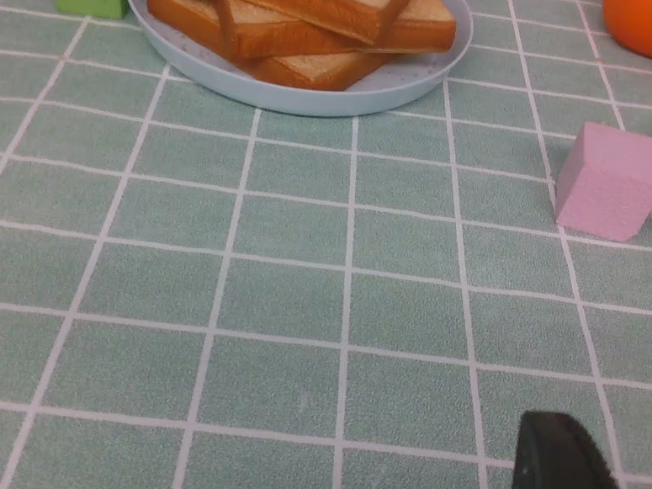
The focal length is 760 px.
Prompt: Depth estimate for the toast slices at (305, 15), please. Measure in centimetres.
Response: Approximately 36.0 centimeters.

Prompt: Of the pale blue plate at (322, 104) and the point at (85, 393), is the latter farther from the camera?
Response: no

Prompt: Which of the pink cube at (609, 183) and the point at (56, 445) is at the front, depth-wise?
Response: Should be the point at (56, 445).

